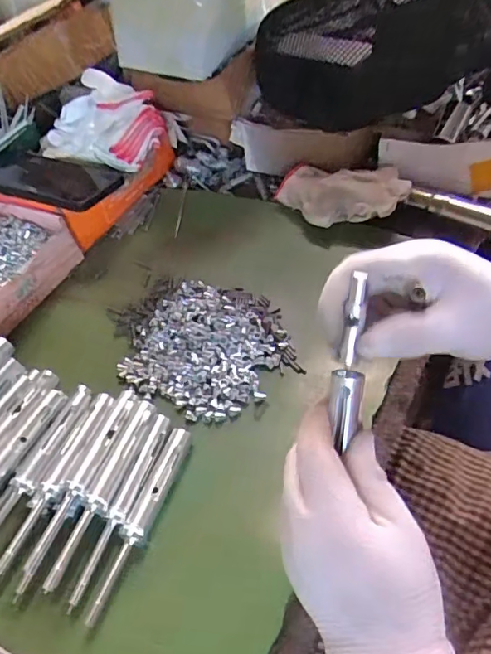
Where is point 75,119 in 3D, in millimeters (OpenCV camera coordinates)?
(-209, -254, 655)

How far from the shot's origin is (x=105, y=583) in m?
0.35

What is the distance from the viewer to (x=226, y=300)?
507 millimetres

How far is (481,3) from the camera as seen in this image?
1.779ft

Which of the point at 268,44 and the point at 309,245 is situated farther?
the point at 268,44

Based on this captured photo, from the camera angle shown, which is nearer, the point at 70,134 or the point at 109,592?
the point at 109,592

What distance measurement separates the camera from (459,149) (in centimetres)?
53.4

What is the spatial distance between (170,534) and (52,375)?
166 mm

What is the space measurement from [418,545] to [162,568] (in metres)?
0.18

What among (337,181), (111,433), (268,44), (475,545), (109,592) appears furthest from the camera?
(268,44)

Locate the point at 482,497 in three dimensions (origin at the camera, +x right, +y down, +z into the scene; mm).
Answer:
(210, 152, 483)

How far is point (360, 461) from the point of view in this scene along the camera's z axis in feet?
0.95

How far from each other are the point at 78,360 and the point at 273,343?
174 millimetres

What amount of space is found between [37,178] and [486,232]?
50.4 cm

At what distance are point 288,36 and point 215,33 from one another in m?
0.08

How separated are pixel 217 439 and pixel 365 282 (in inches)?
7.72

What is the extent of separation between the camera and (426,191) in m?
0.55

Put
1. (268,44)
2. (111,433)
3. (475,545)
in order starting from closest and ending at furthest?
(111,433)
(475,545)
(268,44)

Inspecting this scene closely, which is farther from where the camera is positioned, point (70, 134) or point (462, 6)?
point (70, 134)

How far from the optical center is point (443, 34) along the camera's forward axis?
566mm

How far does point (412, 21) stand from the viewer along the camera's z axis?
538 mm

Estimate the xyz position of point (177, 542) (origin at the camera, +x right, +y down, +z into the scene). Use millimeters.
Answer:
(-49, 154, 380)

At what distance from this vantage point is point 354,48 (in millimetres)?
557
